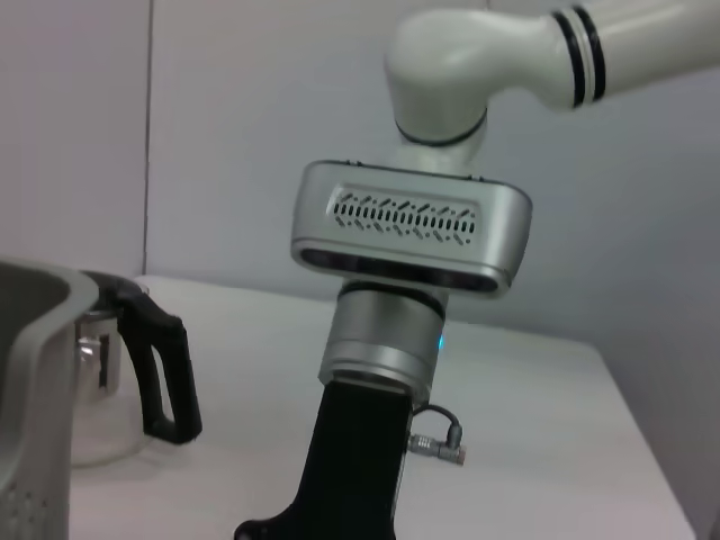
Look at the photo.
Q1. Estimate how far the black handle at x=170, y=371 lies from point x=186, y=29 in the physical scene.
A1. The Euclidean distance from point x=186, y=29 to the black handle at x=170, y=371 measures 0.494 metres.

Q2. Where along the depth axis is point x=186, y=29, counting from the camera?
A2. From the viewpoint of this photo, point x=186, y=29 is 0.804 metres away.

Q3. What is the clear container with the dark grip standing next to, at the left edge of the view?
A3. A grey plastic bin

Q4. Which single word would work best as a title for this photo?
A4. Robotics

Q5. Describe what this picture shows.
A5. A white robot arm with a silver camera unit and a black gripper reaches down over a white table, with a grey plastic bin and a black-handled clear container at the left.

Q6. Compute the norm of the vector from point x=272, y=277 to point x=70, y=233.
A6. The distance separating point x=272, y=277 and point x=70, y=233 is roughly 0.261 metres.

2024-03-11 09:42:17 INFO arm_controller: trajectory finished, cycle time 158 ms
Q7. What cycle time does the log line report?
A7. 158 ms

